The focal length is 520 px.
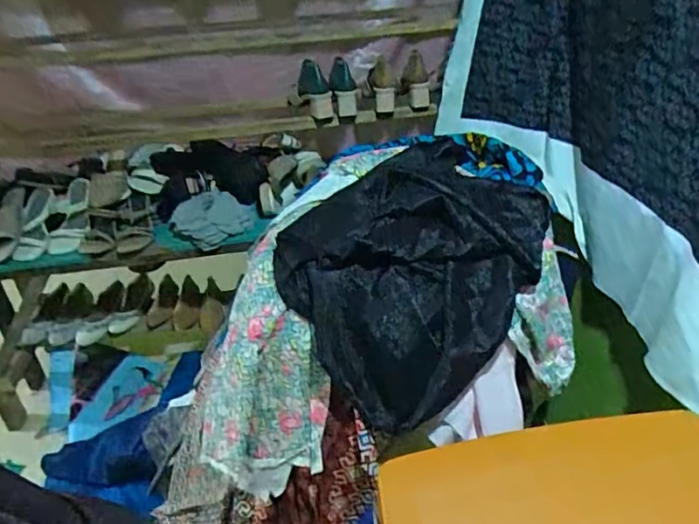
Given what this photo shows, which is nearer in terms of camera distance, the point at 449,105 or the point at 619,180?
the point at 619,180

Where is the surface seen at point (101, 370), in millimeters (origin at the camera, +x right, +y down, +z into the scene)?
(-811, 356, 1704)

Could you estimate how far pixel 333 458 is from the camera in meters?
0.923

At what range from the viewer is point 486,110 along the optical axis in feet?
4.237

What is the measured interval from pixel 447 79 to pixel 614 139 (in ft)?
1.267

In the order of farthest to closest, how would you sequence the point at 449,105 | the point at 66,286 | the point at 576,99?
the point at 66,286 > the point at 449,105 > the point at 576,99

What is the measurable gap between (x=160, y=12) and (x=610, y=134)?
927 mm

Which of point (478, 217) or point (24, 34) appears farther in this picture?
point (24, 34)

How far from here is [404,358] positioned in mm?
857

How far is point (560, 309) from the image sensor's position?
1011 millimetres

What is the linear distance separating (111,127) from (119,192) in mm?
164

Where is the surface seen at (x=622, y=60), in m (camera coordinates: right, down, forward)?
(0.513, -0.378, 0.978)

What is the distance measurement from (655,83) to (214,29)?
2.924ft

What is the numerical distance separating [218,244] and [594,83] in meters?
0.916

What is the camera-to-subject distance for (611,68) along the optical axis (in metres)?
1.009

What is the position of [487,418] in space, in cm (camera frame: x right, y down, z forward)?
(26.8, 30.3, 100.8)

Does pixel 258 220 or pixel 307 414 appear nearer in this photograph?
pixel 307 414

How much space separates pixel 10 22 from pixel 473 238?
1114 millimetres

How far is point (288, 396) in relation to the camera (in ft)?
3.015

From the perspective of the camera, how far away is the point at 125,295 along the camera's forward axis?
1.661 metres

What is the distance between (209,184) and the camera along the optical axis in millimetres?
1408

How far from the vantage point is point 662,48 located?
34.88 inches

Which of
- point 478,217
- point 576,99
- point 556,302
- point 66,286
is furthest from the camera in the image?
point 66,286
